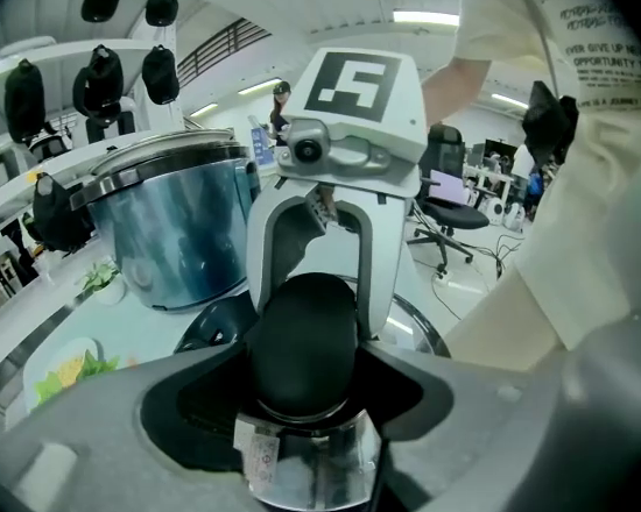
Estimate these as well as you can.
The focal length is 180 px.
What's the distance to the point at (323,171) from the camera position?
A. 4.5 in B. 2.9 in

A

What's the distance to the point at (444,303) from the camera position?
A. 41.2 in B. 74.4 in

A

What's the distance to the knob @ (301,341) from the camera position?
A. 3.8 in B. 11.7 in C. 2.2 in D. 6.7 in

A

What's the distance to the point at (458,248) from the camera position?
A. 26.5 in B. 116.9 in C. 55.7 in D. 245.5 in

C

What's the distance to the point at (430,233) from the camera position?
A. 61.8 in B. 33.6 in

A

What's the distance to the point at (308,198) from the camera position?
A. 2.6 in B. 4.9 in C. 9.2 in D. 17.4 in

B

